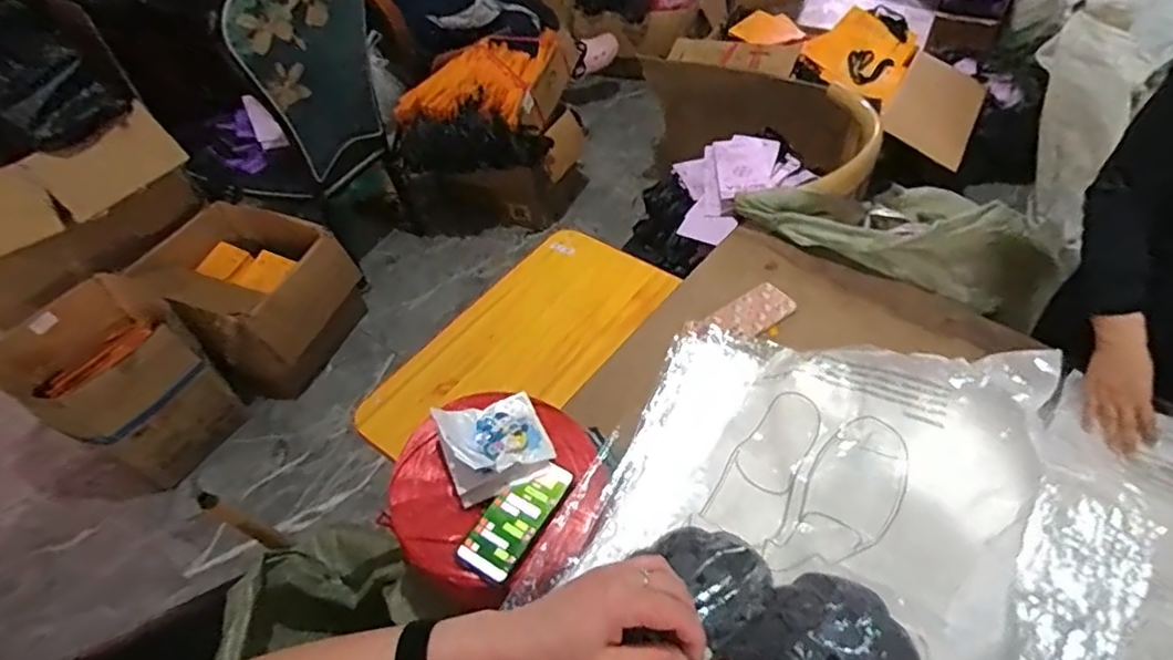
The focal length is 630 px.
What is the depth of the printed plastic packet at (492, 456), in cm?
81.6
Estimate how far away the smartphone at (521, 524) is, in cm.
77.8
